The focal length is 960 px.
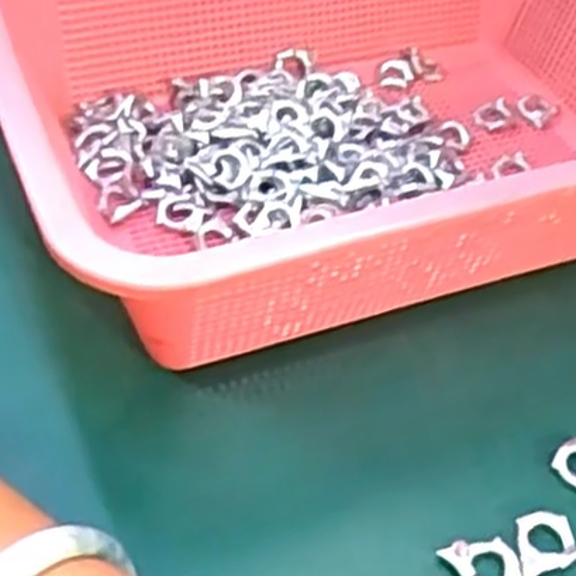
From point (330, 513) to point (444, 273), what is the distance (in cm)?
11.7

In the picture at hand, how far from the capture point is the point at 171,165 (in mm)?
422

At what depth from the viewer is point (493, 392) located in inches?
14.12

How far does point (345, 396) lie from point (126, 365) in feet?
0.267

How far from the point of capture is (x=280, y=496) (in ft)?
1.071

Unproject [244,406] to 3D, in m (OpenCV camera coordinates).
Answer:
(-0.016, 0.043, 0.351)

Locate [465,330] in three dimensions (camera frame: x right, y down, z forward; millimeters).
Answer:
(71, 17, 381)

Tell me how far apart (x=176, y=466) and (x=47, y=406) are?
0.179ft

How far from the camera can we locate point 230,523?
32.0 cm

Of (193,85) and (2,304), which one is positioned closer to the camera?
(2,304)

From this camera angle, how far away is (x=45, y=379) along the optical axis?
359mm

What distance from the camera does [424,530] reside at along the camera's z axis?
0.315 meters

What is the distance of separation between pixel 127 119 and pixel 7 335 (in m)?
0.125

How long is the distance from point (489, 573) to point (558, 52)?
29.1 centimetres

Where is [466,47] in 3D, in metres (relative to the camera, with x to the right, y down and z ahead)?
(0.100, -0.134, 0.525)

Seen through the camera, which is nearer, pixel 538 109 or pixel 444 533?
pixel 444 533

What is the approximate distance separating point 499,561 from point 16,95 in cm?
21.6

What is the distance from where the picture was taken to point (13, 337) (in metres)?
0.372

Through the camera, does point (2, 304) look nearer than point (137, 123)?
Yes

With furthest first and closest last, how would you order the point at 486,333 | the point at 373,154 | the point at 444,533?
1. the point at 373,154
2. the point at 486,333
3. the point at 444,533

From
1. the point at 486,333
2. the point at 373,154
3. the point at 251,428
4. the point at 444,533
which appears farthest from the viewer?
the point at 373,154

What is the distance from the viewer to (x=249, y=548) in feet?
1.031

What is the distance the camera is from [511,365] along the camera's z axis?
0.368 metres
